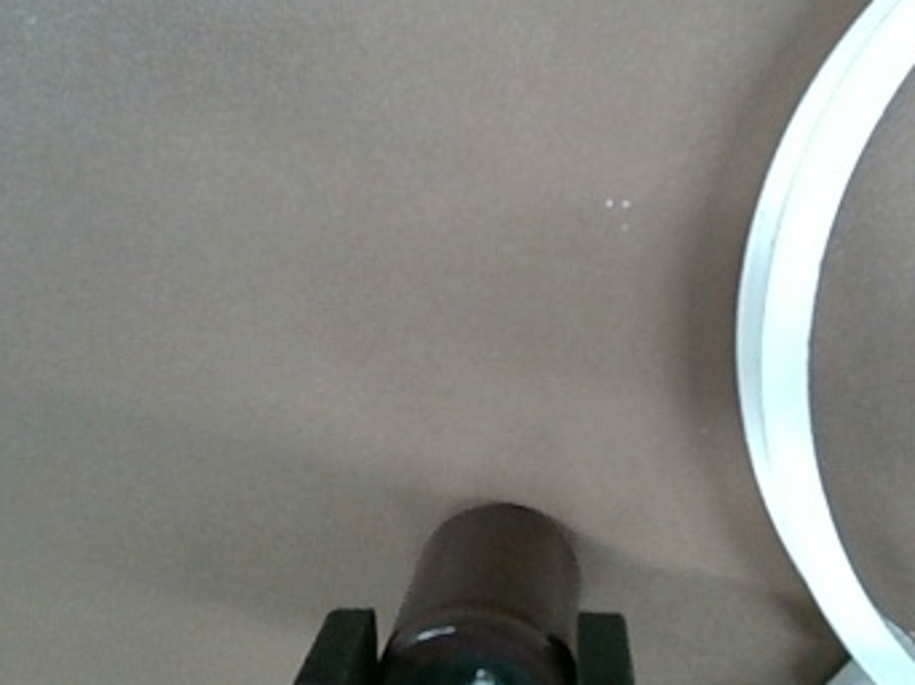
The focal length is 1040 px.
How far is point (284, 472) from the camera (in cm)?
18.8
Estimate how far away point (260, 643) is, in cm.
19.5
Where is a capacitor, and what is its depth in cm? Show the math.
Pixel: (480, 675)
Edge pixels: (383, 654), (573, 661)
Span in pixels = √((573 - 383)² + (661 - 654)²) = 190 px
Physical span ≈ 2.7 cm
Distance = focal length × physical span / span in pixels = 1040 × 2.7 / 190 = 14.8 cm
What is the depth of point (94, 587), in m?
0.19
